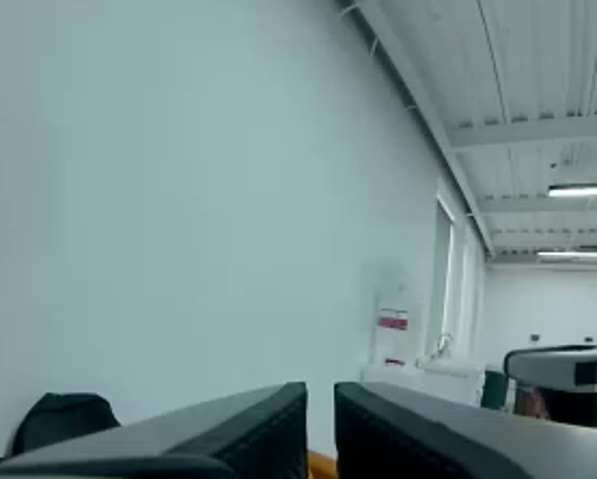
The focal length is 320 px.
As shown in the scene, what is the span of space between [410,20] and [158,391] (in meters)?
2.226

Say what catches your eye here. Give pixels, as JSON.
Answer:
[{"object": "backpack", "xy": [59, 421]}]

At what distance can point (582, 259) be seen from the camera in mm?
4960

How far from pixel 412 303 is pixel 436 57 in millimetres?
1657

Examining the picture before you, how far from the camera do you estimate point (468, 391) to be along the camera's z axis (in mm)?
2225

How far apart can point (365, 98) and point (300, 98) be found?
25.45 inches

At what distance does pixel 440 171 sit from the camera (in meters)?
3.095

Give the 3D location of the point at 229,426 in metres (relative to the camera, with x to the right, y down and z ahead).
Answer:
(-0.019, 0.050, 0.080)

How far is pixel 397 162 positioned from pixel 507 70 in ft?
3.469

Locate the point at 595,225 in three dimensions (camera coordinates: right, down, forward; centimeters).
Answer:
(467.3, -18.0, 398.8)

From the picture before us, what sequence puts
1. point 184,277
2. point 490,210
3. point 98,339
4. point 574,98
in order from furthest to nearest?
point 490,210
point 574,98
point 184,277
point 98,339

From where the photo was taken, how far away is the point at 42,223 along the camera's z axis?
58.3 centimetres

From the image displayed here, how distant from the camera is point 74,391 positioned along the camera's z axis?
617mm

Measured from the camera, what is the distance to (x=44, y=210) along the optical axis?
0.585 meters

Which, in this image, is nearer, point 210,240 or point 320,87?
point 210,240

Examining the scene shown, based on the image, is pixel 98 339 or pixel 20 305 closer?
pixel 20 305

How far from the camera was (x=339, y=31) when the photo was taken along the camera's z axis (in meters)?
1.537

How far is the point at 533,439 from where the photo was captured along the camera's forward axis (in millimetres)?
60
